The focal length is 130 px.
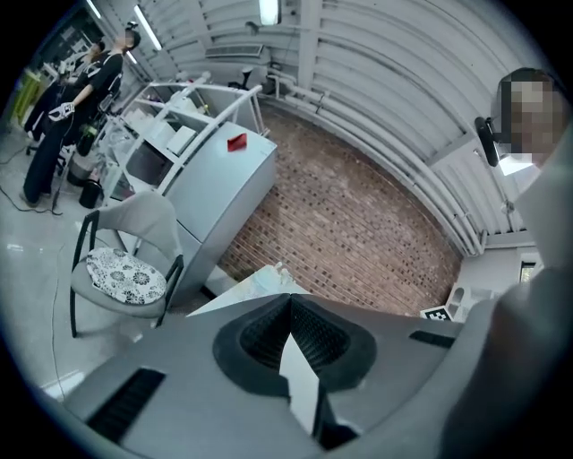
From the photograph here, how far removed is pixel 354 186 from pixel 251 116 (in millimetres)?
1439

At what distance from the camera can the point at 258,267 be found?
1404 millimetres

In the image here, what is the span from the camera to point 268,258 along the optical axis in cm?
141.7

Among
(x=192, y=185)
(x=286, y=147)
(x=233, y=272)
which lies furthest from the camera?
(x=286, y=147)

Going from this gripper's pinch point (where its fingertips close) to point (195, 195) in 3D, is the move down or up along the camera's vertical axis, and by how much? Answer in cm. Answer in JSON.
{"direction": "up", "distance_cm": 28.1}

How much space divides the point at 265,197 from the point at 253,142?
674mm

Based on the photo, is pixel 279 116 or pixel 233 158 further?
pixel 279 116

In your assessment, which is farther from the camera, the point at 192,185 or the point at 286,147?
the point at 286,147

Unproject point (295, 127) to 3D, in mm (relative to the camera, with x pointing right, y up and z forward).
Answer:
(88, 1387, 1627)

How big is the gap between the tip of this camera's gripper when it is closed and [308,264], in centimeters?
136.2

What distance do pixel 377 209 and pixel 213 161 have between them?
1.788 m

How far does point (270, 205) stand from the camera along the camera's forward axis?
1.486 metres

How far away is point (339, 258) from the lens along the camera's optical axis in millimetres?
1424

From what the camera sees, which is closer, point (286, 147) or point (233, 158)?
point (233, 158)

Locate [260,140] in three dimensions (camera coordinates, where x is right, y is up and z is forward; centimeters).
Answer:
(-20.5, 64.9, 89.3)

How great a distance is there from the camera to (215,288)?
1337 mm

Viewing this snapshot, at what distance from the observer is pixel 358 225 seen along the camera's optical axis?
1.469 metres

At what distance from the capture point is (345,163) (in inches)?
61.54

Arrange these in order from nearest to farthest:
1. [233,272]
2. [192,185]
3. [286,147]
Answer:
1. [192,185]
2. [233,272]
3. [286,147]

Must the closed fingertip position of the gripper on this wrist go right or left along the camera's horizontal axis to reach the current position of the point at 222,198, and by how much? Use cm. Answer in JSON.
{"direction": "left", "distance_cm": 45.3}

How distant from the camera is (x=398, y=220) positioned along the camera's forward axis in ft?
4.863

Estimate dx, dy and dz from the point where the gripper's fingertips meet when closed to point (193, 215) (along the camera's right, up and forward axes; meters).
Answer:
(-0.669, 0.138, 0.721)

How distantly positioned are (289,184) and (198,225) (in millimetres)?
1055

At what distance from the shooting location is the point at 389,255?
4.695ft

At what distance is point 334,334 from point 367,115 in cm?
228.9

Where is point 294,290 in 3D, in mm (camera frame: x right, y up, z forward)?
(43, -488, 1001)

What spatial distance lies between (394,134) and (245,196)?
2068 mm
